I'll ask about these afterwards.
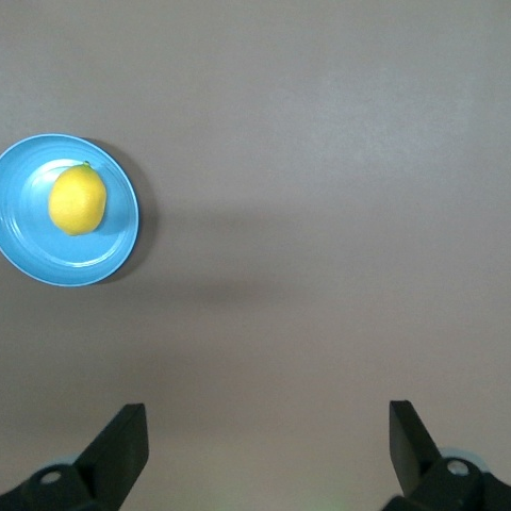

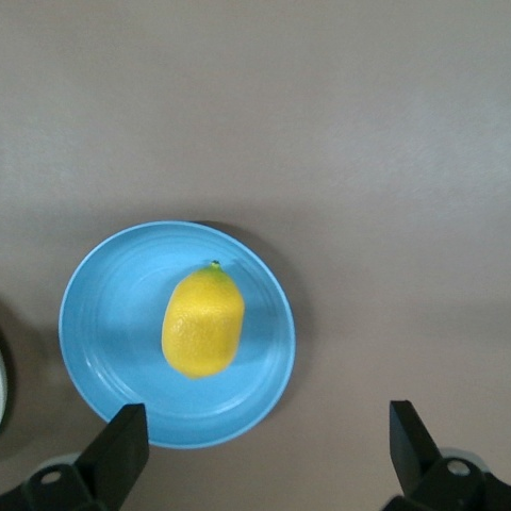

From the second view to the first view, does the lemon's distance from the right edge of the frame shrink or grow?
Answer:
grow
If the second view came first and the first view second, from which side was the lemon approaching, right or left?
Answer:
right
